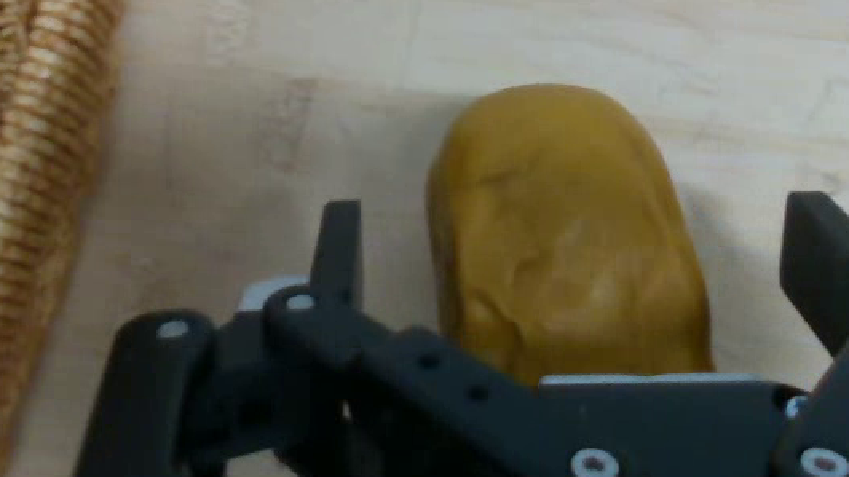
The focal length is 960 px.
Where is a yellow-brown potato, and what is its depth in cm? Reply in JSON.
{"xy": [568, 273], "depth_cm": 16.7}
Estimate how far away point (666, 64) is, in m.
0.23
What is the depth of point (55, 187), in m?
0.16
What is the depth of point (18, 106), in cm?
15.7
